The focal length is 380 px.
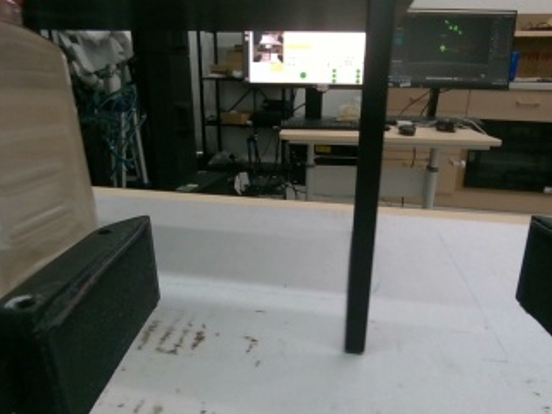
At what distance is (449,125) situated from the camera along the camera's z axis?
4.697 ft

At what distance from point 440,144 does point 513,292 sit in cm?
110.9

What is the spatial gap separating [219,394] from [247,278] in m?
0.122

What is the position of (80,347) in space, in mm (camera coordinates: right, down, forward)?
(-32, 23, 64)

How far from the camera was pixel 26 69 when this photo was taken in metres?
0.155

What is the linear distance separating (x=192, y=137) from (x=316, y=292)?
8.218ft

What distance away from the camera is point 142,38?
2.326m

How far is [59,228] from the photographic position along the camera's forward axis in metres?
0.174

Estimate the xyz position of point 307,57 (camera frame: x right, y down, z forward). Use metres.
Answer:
(0.134, -0.617, 1.542)

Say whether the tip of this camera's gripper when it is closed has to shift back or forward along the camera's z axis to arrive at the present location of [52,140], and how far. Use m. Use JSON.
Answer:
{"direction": "forward", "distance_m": 0.057}

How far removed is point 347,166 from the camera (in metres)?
1.777

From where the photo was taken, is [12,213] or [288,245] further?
[288,245]

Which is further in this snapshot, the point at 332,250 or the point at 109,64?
the point at 109,64

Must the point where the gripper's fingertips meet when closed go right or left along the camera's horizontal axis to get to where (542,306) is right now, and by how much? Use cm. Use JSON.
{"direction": "right", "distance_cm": 4.4}

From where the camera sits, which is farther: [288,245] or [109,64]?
[109,64]

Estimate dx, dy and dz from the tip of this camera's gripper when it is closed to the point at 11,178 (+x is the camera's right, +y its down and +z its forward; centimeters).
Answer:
(-11.7, -1.9, 3.7)

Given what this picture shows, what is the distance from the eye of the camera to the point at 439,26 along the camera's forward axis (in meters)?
1.494

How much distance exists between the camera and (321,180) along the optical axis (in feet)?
5.908

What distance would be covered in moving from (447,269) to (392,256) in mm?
51

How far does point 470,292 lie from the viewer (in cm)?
28.9

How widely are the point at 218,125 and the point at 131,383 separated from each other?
10.373ft

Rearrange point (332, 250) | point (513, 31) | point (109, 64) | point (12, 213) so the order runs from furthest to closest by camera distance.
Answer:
point (109, 64) > point (513, 31) > point (332, 250) > point (12, 213)

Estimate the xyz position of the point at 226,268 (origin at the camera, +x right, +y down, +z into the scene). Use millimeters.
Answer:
(-42, 54, 330)

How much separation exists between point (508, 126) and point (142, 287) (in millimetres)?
2757

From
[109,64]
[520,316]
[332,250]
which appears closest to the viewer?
[520,316]

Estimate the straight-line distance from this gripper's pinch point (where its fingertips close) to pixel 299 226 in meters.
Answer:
0.310

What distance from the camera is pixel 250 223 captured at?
0.433 metres
